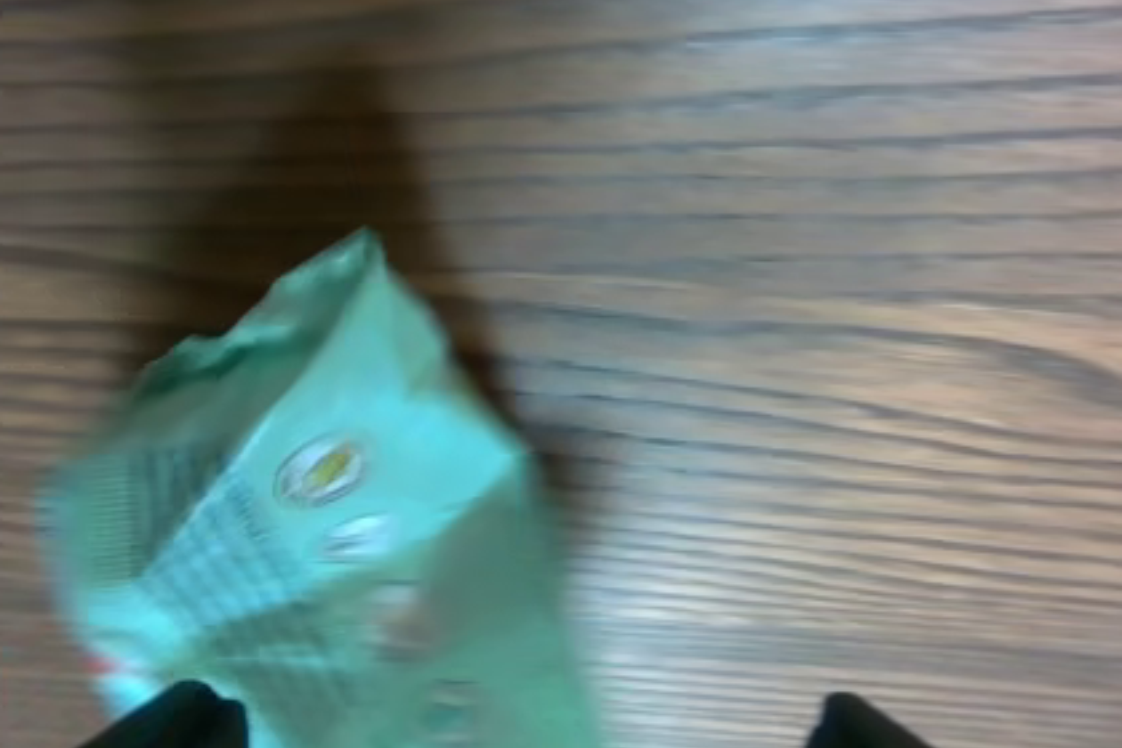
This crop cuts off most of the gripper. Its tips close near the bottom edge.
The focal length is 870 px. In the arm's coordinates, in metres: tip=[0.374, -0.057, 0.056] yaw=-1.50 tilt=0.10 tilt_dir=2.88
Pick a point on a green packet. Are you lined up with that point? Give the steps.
Green packet: at (305, 540)
Going straight down, the gripper lands at: (525, 431)
Gap right in the image ≈ -0.028 m
Gap up in the image ≈ 0.006 m (measured in the arm's xy plane; from this camera angle, the point appears below the landing spot)
Image right, in the arm's axes = (cos(yaw), sin(yaw)) = (cos(-1.50), sin(-1.50)) = (0.071, -0.997)
Image up, in the arm's axes = (-sin(yaw), cos(yaw)) = (0.997, 0.071)
Move = gap right × image right + gap up × image up = -0.028 × (0.071, -0.997) + 0.006 × (0.997, 0.071) = (0.004, 0.028) m
Goal = tip + move = (0.374, -0.057) + (0.004, 0.028) = (0.378, -0.029) m
Length of the move = √(0.004² + 0.028²) = 0.028 m
Lined up (within 0.02 m)? 0.028 ≥ 0.02, so no
